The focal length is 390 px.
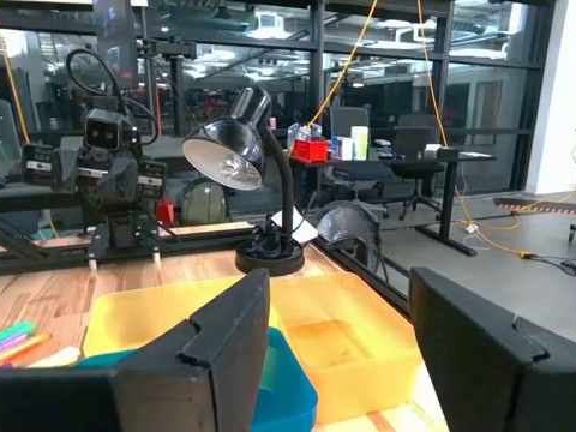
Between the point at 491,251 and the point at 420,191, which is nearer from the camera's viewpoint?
the point at 491,251

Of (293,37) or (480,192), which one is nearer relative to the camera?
(293,37)

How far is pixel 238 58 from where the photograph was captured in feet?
12.128

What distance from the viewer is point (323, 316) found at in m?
0.522

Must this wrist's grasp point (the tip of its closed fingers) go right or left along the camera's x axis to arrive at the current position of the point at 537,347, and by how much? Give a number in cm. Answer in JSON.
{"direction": "right", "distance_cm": 2.5}

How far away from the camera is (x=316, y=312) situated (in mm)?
519

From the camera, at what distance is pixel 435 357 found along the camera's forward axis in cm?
8.7

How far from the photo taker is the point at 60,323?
20.25 inches

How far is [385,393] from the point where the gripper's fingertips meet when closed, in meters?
0.298

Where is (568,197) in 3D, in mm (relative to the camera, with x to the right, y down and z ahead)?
(3416, -226, 4583)

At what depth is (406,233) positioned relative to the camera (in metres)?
3.569

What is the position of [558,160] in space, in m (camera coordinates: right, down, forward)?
(3.301, -0.680, 4.594)

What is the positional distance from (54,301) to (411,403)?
500 millimetres

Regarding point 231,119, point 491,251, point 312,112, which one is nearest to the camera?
point 231,119

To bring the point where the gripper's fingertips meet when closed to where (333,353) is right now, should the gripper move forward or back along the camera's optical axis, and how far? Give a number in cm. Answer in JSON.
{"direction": "forward", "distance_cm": 34.3}

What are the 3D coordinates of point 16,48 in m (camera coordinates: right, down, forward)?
(-2.248, -1.385, 3.285)

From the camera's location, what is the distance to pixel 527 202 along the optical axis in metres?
4.490

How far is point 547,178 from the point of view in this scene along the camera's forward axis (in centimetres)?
461.6

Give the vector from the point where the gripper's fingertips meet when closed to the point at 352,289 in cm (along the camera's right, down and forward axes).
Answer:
(7.0, 7.8, 40.1)

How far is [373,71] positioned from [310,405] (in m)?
4.264

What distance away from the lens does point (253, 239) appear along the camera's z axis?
29.68 inches

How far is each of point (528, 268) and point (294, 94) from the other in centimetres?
259.1

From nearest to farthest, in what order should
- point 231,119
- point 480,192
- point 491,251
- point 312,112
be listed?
1. point 231,119
2. point 491,251
3. point 312,112
4. point 480,192

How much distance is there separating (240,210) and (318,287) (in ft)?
9.768

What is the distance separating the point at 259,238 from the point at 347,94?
11.971ft

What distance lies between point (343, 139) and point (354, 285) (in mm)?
2589

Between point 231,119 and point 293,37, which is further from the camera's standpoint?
point 293,37
